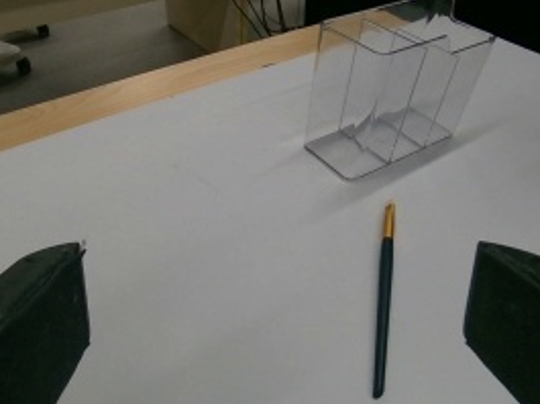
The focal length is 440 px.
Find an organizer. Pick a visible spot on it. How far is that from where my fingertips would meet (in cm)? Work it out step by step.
Where the fingertips would meet: pixel (268, 266), depth ≈ 11.4 cm
Organizer: pixel (402, 58), depth ≈ 27.7 cm
Ahead = object depth − fingertip depth = 27.7 − 11.4 = 16.3 cm
Right of the fingertips ≈ 9.9 cm
Down from the fingertips ≈ -12.0 cm
Straight-line distance = √(ahead² + right² + down²) = √(16.3² + 9.9² + (-12.0)²) = 22.5 cm
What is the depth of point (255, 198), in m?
0.325
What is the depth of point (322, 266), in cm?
28.2
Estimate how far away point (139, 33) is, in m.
1.958
